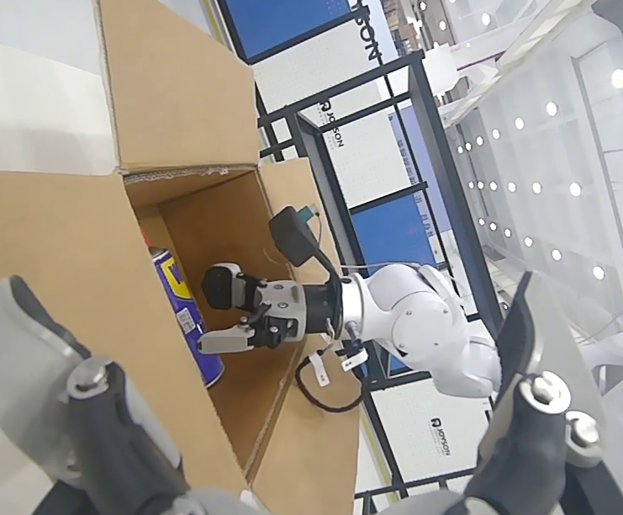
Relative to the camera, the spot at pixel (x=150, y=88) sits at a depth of 28 cm.
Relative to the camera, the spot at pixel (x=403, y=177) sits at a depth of 329 cm.
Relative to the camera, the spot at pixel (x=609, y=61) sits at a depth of 433 cm.
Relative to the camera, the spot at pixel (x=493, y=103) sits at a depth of 622 cm.
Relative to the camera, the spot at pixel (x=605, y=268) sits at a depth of 527 cm.
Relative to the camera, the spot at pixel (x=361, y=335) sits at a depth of 44 cm.
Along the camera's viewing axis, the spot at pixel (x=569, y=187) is 538 cm out.
